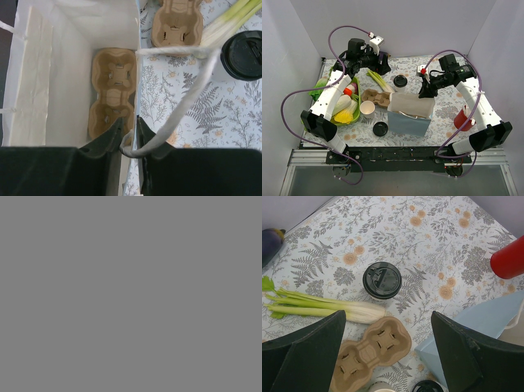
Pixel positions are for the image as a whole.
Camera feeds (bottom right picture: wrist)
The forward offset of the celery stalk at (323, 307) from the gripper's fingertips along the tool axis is 16 centimetres.
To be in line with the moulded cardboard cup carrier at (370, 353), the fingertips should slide 4 centimetres left.
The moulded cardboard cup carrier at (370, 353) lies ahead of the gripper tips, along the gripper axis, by 5 centimetres.
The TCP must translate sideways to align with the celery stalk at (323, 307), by 17 centimetres left.
